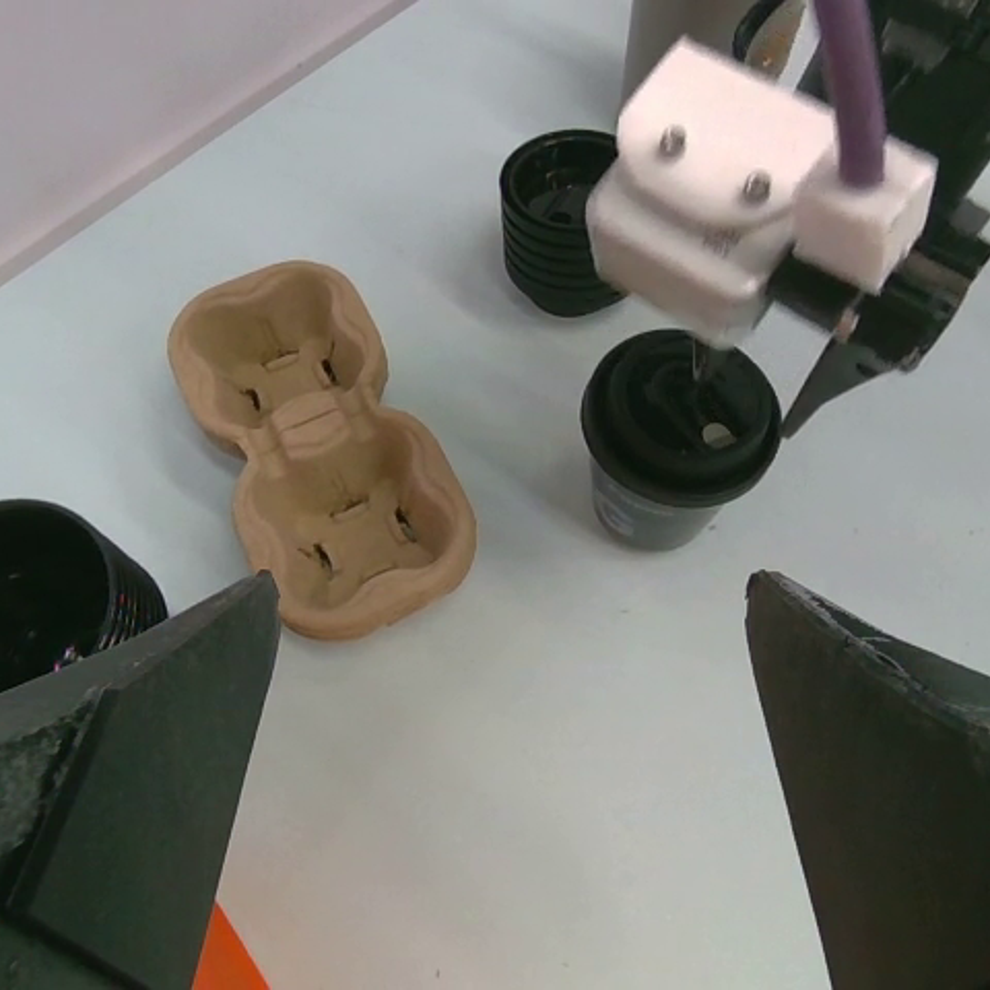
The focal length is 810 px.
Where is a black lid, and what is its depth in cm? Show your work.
Pixel: (687, 444)
Edges: (586, 388), (774, 453)
Span in pixels = sqrt((774 - 586)^2 + (453 - 388)^2) = 199 px
Actual span ≈ 8.7 cm
Distance from the camera = focal length * actual span / span in pixels = 810 * 8.7 / 199 = 35.4 cm
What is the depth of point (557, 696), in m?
0.405
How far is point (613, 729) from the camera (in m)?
0.398
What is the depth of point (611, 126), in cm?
58.7
